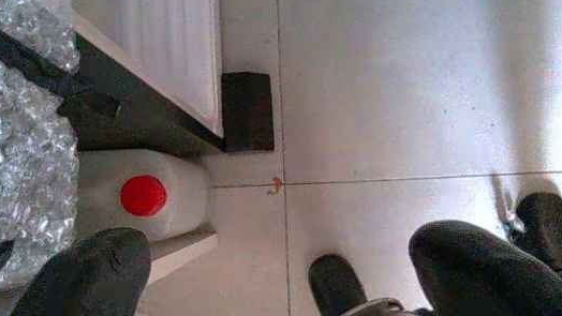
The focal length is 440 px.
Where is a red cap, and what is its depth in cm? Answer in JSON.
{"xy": [142, 195], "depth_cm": 45.9}
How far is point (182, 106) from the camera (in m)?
0.41
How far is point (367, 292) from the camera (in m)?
0.65
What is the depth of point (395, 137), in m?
0.64
